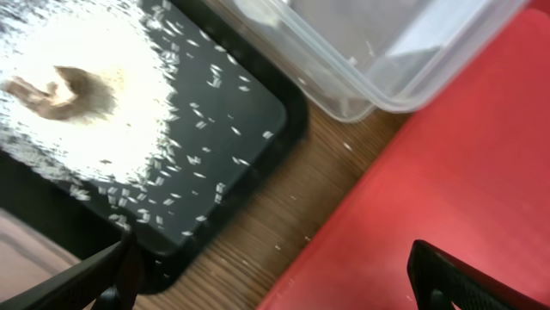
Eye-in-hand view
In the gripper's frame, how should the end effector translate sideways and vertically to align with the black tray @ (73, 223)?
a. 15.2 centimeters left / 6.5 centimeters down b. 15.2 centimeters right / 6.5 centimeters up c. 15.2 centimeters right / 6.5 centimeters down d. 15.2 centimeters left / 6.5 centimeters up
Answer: a.
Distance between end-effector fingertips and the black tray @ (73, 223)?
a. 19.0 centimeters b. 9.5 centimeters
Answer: a.
